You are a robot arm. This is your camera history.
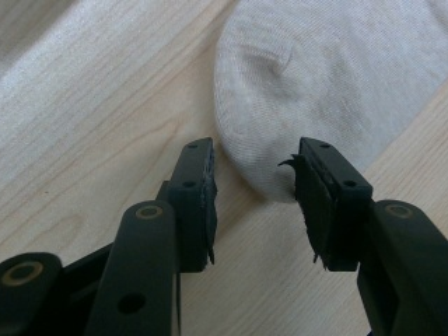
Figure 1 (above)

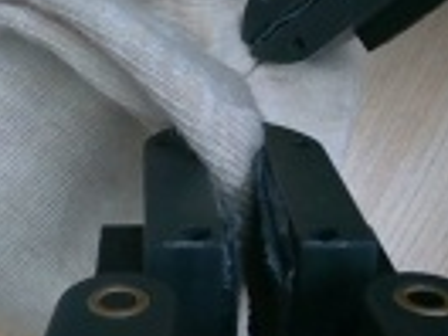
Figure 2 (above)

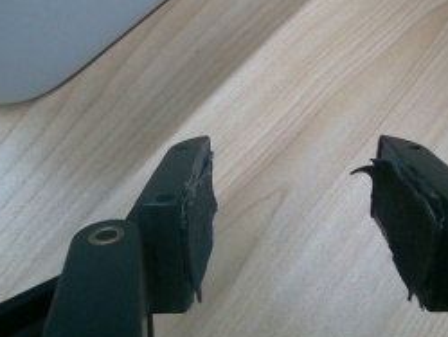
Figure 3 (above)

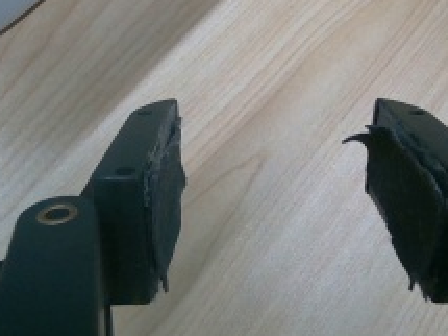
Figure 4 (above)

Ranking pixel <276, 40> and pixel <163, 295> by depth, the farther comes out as pixel <276, 40>.
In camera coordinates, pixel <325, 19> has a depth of 0.177 m.
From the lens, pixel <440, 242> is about 0.078 m away.
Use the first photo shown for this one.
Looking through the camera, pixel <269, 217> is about 0.120 m away.
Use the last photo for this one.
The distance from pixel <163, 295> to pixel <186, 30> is 0.094 m.
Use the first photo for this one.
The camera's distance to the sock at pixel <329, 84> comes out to 0.118 m.
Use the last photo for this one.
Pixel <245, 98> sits 0.165 m from the camera.
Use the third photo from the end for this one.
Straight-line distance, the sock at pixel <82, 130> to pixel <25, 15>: 0.022 m.
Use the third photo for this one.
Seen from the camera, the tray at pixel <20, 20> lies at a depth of 0.127 m.
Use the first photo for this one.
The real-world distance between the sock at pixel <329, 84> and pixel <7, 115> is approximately 0.115 m.
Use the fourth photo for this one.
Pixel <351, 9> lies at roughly 0.179 m from the camera.
